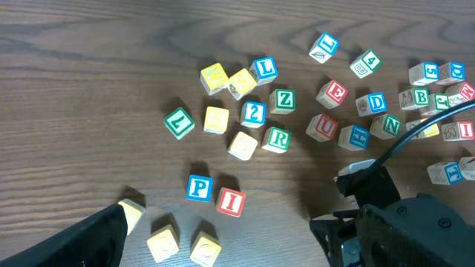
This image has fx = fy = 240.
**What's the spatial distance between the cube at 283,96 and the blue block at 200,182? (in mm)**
Roughly 169 millimeters.

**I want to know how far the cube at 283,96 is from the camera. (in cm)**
Roughly 35.2 centimeters.

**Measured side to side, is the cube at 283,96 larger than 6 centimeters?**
No.

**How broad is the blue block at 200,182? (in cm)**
Roughly 3.0 centimeters.

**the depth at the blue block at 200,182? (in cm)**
Roughly 31.1 centimeters.

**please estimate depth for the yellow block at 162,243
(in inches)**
Roughly 11.5 inches.

